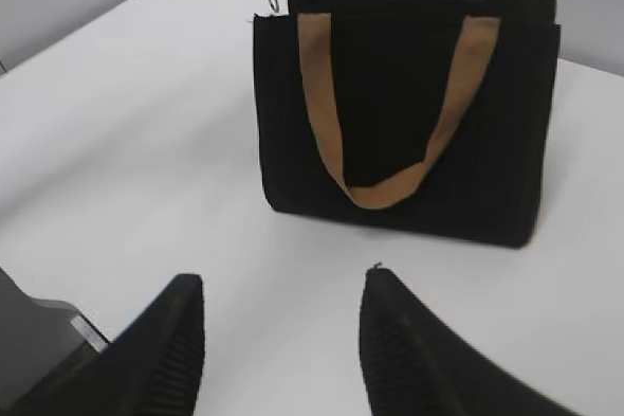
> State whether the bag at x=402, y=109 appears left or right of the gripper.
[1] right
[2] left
[1]
